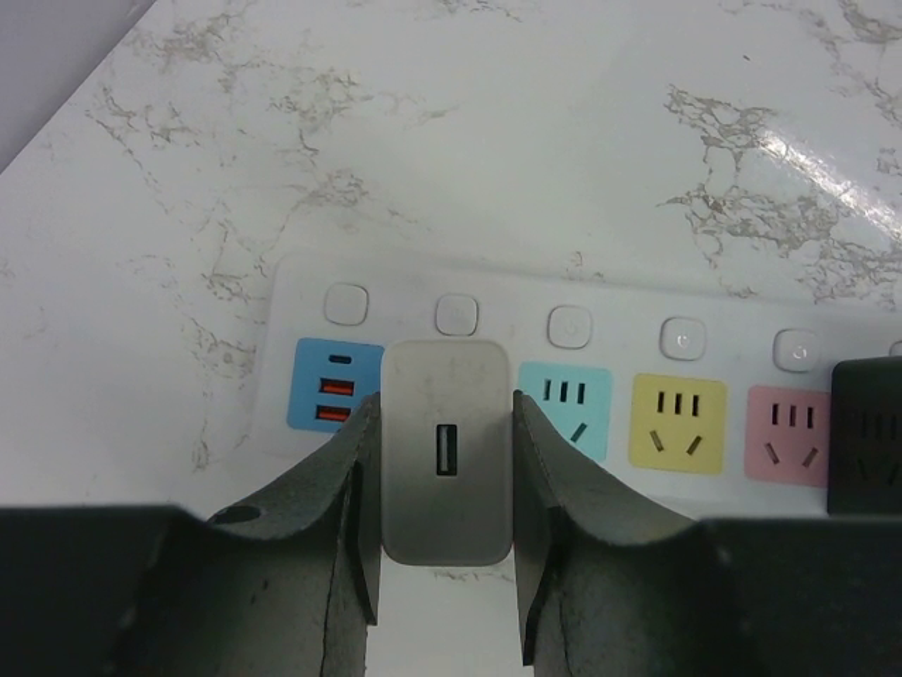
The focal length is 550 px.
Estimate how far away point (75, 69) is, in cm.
25.6
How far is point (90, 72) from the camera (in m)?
0.260
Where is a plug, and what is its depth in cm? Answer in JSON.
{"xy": [446, 388], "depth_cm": 13.0}
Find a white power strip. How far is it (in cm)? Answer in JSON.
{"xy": [392, 289], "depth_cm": 23.9}
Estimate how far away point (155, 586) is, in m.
0.039
